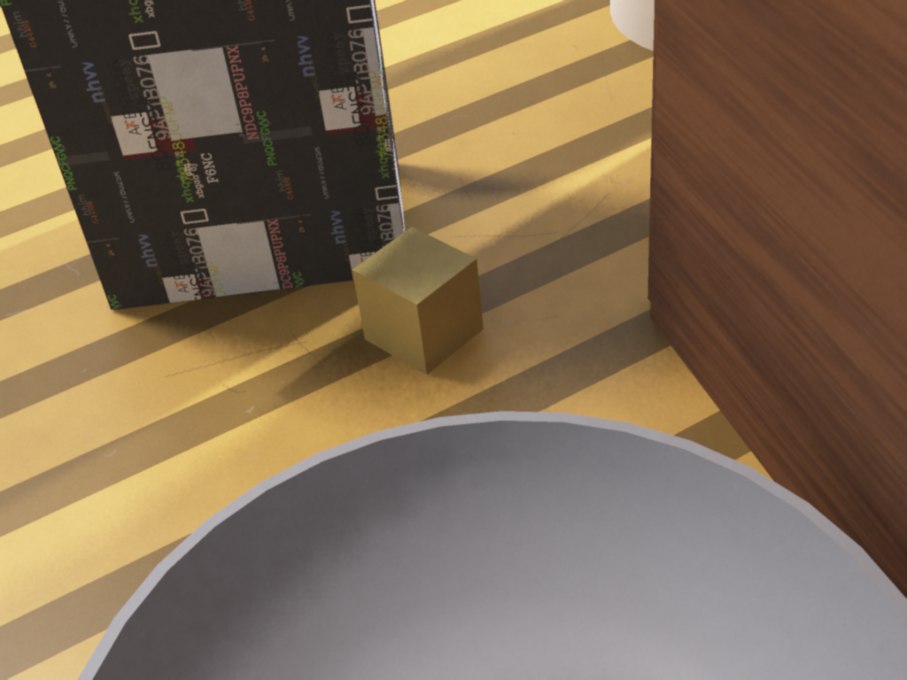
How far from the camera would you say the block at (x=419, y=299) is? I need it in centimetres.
34.1cm, roughly.

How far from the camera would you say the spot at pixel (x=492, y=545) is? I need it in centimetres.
29.0cm, roughly.

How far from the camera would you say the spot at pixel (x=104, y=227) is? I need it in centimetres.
37.1cm, roughly.

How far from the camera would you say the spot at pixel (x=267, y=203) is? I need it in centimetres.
37.0cm, roughly.

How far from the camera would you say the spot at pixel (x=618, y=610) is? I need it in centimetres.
28.1cm, roughly.

